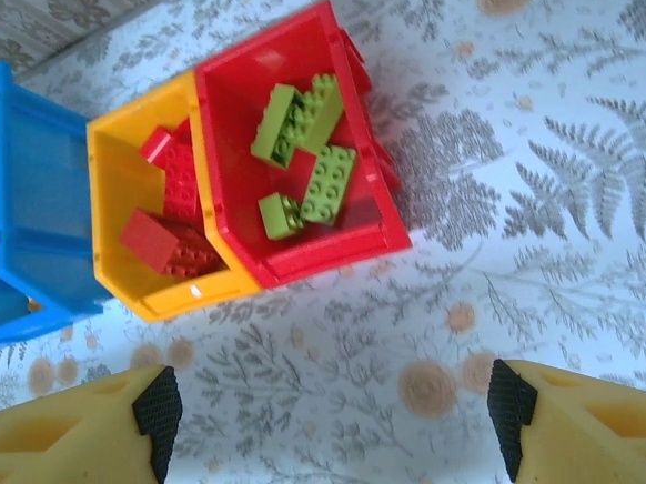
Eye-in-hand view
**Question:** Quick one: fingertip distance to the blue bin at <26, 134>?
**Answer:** 427 millimetres

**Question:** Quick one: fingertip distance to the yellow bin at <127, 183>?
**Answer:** 356 millimetres

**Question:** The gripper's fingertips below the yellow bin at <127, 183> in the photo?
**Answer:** yes

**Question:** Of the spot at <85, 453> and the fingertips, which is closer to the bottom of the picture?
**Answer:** the spot at <85, 453>

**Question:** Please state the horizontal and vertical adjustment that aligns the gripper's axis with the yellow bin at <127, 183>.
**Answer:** 181 millimetres to the left and 66 millimetres down

